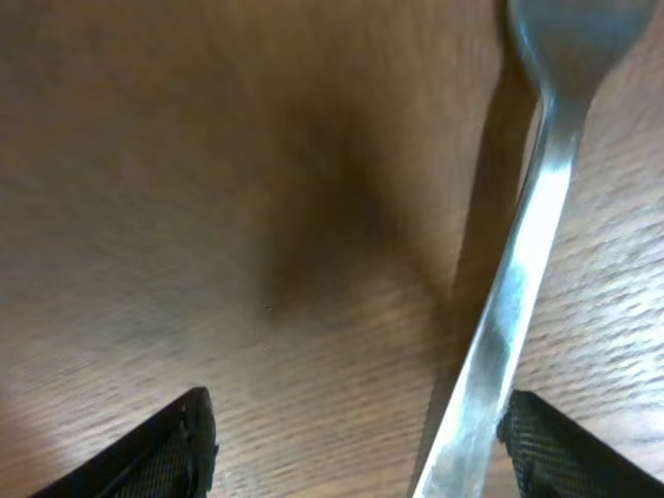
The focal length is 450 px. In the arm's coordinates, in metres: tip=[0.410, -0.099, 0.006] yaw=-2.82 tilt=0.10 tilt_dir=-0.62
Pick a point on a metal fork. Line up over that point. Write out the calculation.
Metal fork: pixel (576, 35)
Going straight down, the gripper lands at: (361, 372)
Error right in the picture ≈ 0.038 m
Error up in the picture ≈ 0.074 m
Picture right, in the arm's axes = (cos(yaw), sin(yaw)) = (cos(-2.82), sin(-2.82)) = (-0.949, -0.316)
Picture up, in the arm's axes = (-sin(yaw), cos(yaw)) = (0.316, -0.949)
Move = error right · picture right + error up · picture up = 0.038 · (-0.949, -0.316) + 0.074 · (0.316, -0.949) = (-0.013, -0.082) m
Target = tip + move = (0.410, -0.099) + (-0.013, -0.082) = (0.397, -0.181) m
Length of the move = √((-0.013)² + (-0.082)²) = 0.083 m
Lined up before moving (within 0.02 m)? 0.083 ≥ 0.02, so no
